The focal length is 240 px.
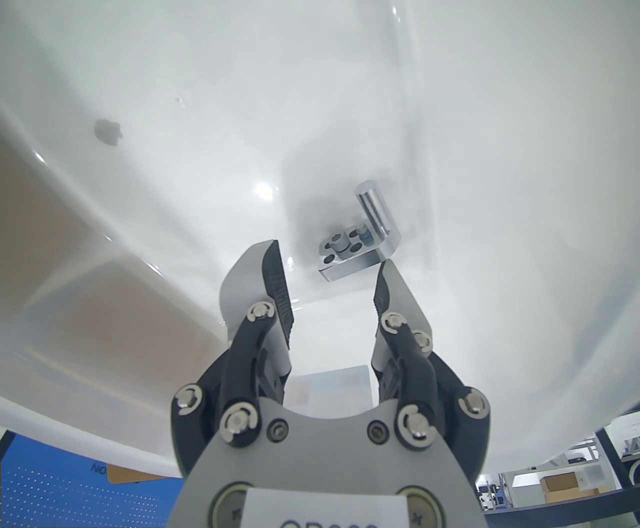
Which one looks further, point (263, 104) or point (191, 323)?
point (191, 323)

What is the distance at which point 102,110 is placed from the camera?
0.09 meters

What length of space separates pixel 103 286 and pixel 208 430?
0.11 m

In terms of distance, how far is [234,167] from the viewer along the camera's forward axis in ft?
0.36

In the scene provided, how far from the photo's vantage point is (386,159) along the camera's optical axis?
10.7 cm

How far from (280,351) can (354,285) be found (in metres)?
0.08

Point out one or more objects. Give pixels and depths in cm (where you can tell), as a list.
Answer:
- shiny L-shaped metal bracket (356, 244): 12.7 cm
- clear plastic bin (410, 99)

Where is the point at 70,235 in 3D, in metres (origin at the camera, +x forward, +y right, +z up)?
(0.117, -0.128, 0.016)

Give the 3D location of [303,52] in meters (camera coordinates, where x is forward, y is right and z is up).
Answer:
(0.082, -0.005, 0.076)

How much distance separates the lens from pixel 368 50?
0.08 meters

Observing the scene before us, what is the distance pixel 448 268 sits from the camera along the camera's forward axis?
0.15 meters

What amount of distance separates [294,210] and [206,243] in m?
0.06

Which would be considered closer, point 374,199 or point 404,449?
point 404,449

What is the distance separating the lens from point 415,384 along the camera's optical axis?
2.73 inches

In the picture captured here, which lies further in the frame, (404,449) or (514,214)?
(514,214)

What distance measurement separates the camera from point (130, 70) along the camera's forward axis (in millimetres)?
84

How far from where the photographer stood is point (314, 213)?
0.416 ft

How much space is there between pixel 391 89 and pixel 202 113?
76 millimetres
